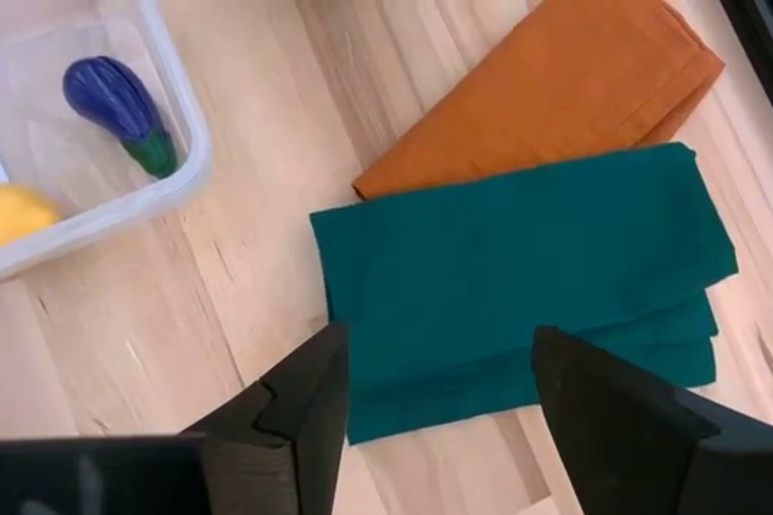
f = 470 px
Q: Suppose the purple eggplant gets bumped rightward in the photo. Does that move it toward the centre?
A: yes
Q: Which side, right or left, should the arm veer to deliberately nudge the purple eggplant?
A: left
